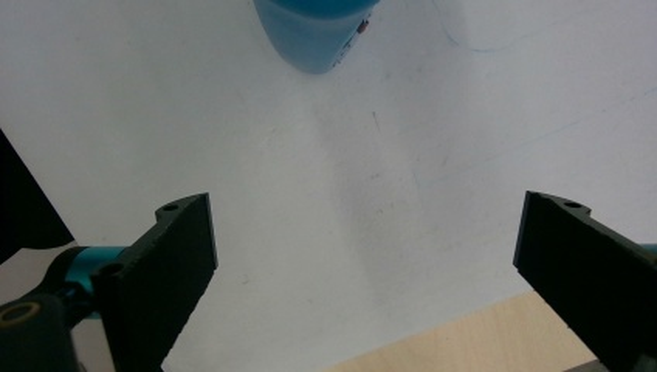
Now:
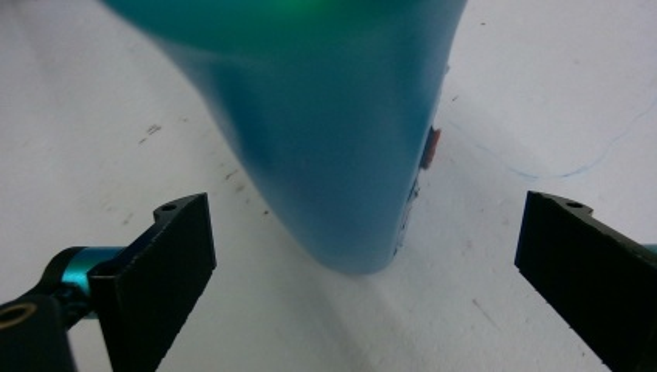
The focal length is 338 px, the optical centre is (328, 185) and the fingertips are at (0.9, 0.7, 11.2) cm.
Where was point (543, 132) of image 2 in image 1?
[483, 9]
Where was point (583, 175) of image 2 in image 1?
[487, 55]
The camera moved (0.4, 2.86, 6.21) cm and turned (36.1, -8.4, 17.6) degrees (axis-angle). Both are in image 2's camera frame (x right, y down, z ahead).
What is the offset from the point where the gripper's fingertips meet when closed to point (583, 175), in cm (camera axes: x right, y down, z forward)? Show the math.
Same point in image 1: (487, 55)
Lens distortion: small
Corrected for the turn = (487, 55) rotated by (-36.1, 8.4, -17.6) degrees = (522, 221)
Disparity in x = 522 - 583 = -61 px
Pixels from centre = 522 - 328 = 194 px
Depth = (focal length * move right - pixels from centre * move ahead) / disparity = (338 * 0.4 - 194 * 6.21) / (-61) = (135.2 - 1204.74) / (-61) = -1069.54 / (-61) = 17.5 cm
Right of the camera ~ 13.4 cm
Down from the camera ~ -0.5 cm
Offset = (right, down, depth) - fingertips = (13.4, -0.5, 17.5) - (0.9, 0.7, 11.2) = (12.5, -1.2, 6.3) cm
Is that point where the fingertips would close? no
